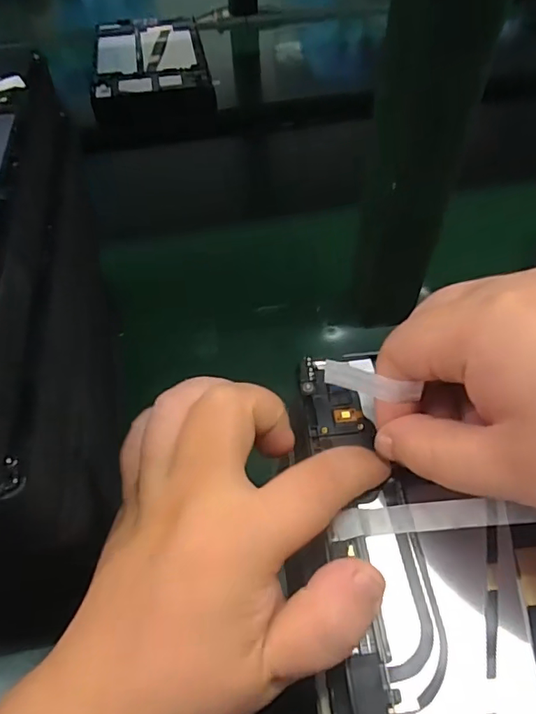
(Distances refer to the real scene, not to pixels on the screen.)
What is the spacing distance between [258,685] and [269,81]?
94.6 centimetres

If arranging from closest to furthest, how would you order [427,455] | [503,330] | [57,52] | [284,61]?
[503,330], [427,455], [284,61], [57,52]

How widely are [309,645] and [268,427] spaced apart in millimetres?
68

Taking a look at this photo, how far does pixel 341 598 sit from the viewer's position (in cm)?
14.4

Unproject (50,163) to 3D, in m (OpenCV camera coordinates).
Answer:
(-0.108, -0.096, 0.249)

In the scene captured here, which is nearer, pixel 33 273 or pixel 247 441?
pixel 247 441

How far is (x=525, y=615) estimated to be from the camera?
6.21 inches

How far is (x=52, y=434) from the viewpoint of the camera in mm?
177

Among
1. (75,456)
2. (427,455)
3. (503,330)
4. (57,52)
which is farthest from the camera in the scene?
(57,52)

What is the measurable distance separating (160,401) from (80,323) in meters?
0.086

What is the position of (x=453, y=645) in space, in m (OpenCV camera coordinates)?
(0.057, 0.089, 0.154)

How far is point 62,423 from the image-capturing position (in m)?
0.190

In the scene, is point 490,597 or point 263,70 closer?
point 490,597

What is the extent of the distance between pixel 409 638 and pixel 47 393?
0.147 m

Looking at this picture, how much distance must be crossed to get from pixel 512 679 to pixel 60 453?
164 mm

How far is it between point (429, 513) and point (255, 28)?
899 millimetres

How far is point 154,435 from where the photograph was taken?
171 millimetres

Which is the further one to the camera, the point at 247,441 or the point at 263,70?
the point at 263,70

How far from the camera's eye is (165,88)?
62.6 cm

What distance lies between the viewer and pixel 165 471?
0.547 feet

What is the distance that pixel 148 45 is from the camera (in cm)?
70.3

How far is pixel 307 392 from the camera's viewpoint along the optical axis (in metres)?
0.207

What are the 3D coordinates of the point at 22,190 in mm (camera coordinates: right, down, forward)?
(-100, -68, 204)
